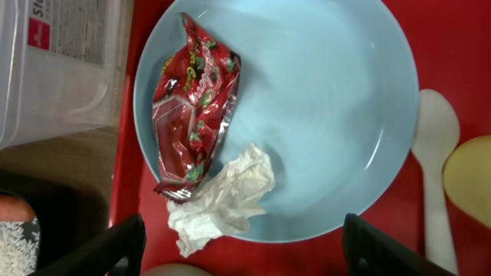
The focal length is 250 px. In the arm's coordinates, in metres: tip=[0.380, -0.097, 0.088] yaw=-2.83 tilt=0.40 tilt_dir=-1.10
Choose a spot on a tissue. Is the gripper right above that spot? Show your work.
Tissue: pixel (210, 218)
Where the gripper would land: (251, 182)
Offset right in the image ≈ -0.024 m
Offset up in the image ≈ -0.020 m
Image right, in the arm's axes = (cos(yaw), sin(yaw)) = (cos(-2.83), sin(-2.83)) = (-0.952, -0.307)
Image up, in the arm's axes = (-sin(yaw), cos(yaw)) = (0.307, -0.952)
Move = offset right * image right + offset up * image up = -0.024 * (-0.952, -0.307) + (-0.020) * (0.307, -0.952) = (0.017, 0.026) m
Goal = tip + move = (0.380, -0.097) + (0.017, 0.026) = (0.397, -0.071) m
Length of the move = sqrt(0.017^2 + 0.026^2) = 0.031 m
Lined up (within 0.02 m)? 0.031 >= 0.02, so no
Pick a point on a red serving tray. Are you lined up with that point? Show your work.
Red serving tray: pixel (446, 25)
Where the gripper would land: (251, 182)
Offset right in the image ≈ 0.133 m
Offset up in the image ≈ 0.109 m
Image right, in the arm's axes = (cos(yaw), sin(yaw)) = (cos(-2.83), sin(-2.83)) = (-0.952, -0.307)
Image up, in the arm's axes = (-sin(yaw), cos(yaw)) = (0.307, -0.952)
Move = offset right * image right + offset up * image up = 0.133 * (-0.952, -0.307) + 0.109 * (0.307, -0.952) = (-0.093, -0.145) m
Goal = tip + move = (0.380, -0.097) + (-0.093, -0.145) = (0.287, -0.242) m
Length of the move = sqrt((-0.093)^2 + (-0.145)^2) = 0.172 m
Lined up (within 0.02 m)? 0.172 >= 0.02, so no
